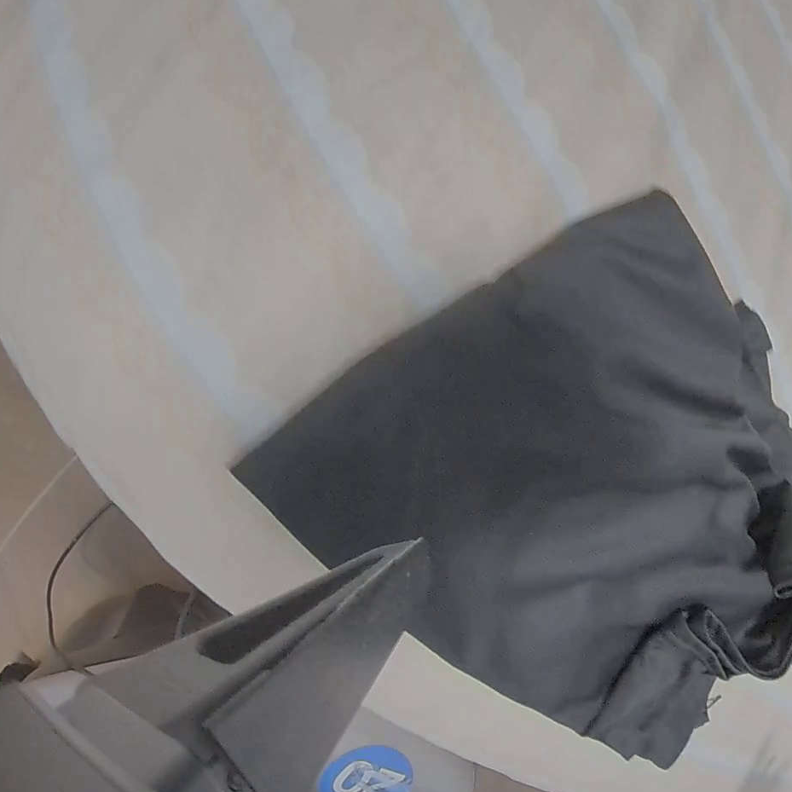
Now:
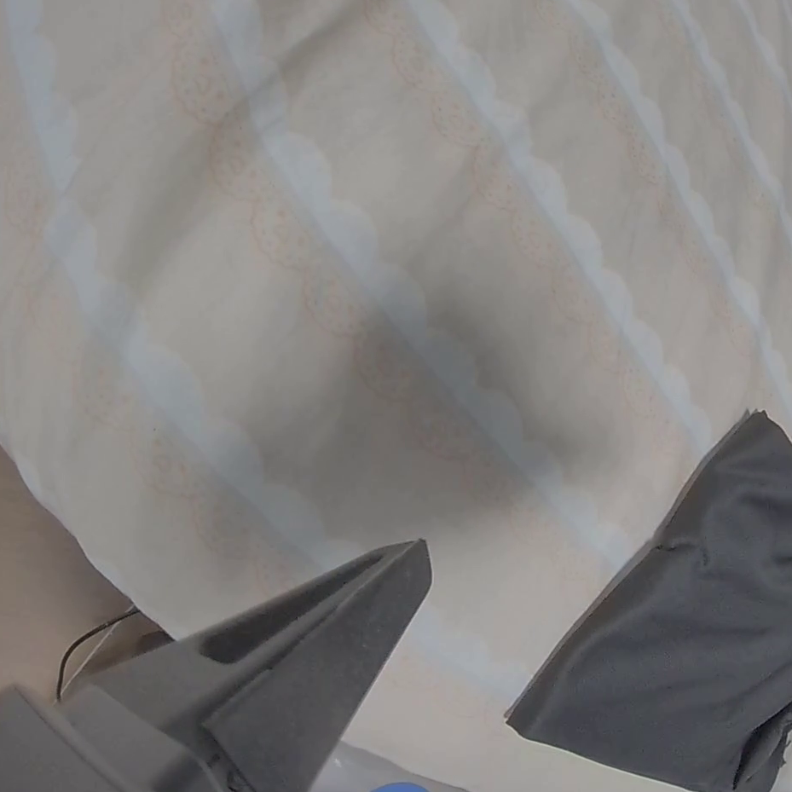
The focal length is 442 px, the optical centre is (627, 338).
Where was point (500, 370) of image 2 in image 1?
[316, 42]
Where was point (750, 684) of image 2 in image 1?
[637, 576]
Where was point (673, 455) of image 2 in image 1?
[525, 202]
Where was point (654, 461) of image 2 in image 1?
[494, 197]
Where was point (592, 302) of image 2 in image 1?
[438, 10]
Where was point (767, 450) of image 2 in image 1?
[661, 233]
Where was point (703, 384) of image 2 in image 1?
[578, 137]
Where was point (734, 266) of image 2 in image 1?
[635, 38]
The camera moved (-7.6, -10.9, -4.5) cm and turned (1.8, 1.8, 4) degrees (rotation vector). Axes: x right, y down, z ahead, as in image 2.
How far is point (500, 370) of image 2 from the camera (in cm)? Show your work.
In image 1: (316, 42)
Lens distortion: too large to triangulate
Depth: about 16.7 cm
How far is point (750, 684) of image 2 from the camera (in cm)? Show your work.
In image 1: (637, 576)
Lens distortion: too large to triangulate
Depth: about 24.7 cm
